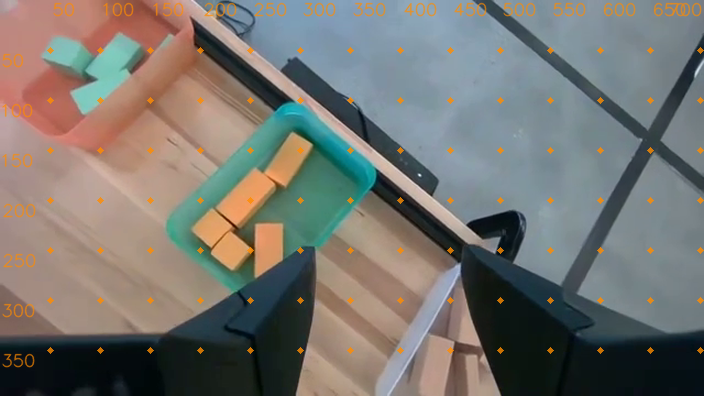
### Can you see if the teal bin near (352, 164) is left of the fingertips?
Yep

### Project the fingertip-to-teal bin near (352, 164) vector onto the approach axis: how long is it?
29.3 cm

